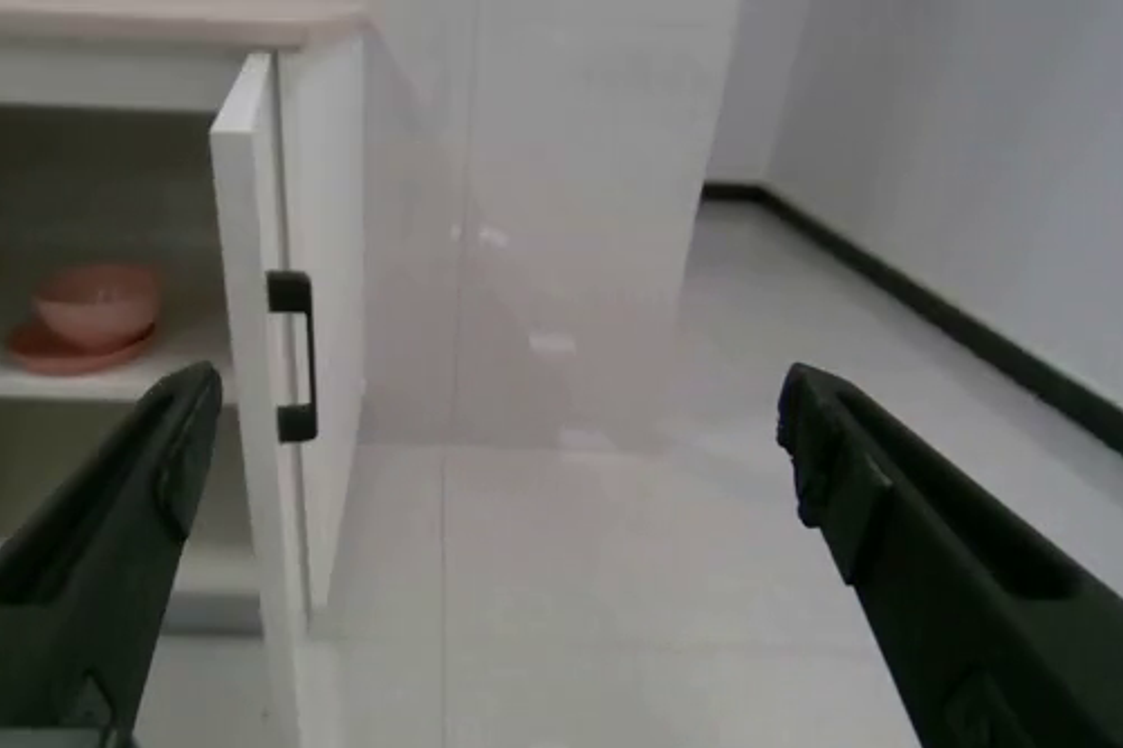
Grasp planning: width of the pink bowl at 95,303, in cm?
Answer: Approximately 13 centimeters.
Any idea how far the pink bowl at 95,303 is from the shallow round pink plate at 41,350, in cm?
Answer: Approximately 9 centimeters.
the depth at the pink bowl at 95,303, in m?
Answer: Approximately 0.88 meters.
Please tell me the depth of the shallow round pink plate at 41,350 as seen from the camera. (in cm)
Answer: Approximately 83 centimeters.
